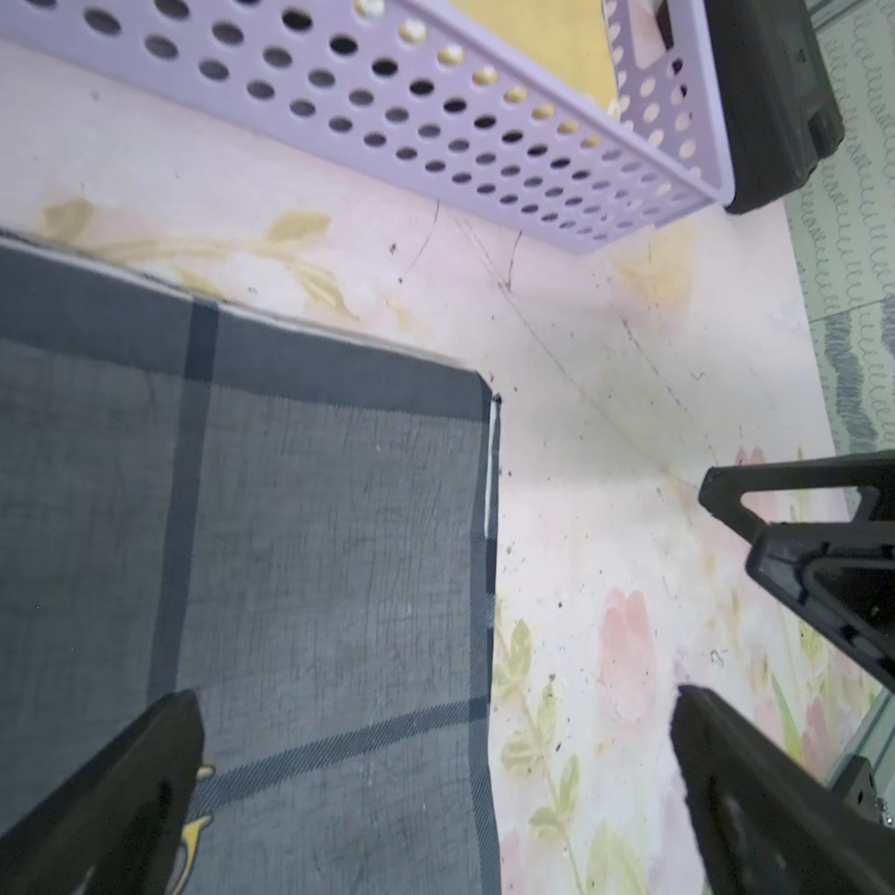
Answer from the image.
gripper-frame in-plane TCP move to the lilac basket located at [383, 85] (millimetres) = left: 18; up: 110
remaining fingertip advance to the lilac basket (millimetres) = 132
